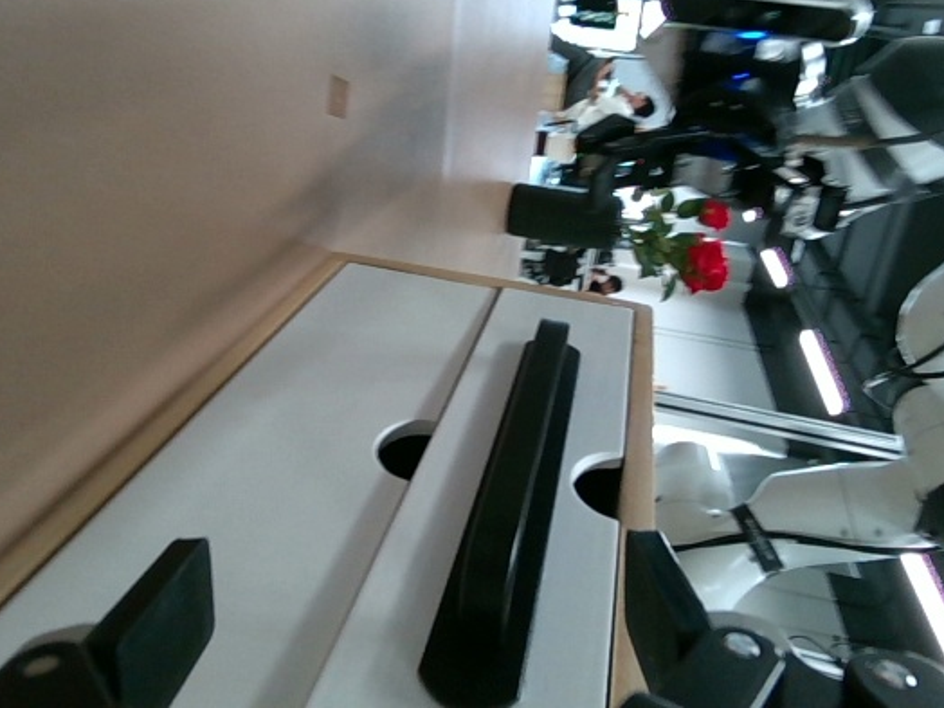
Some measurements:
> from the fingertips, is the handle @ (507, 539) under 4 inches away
Yep.
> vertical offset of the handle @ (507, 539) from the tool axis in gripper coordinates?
Down: 0.9 inches.
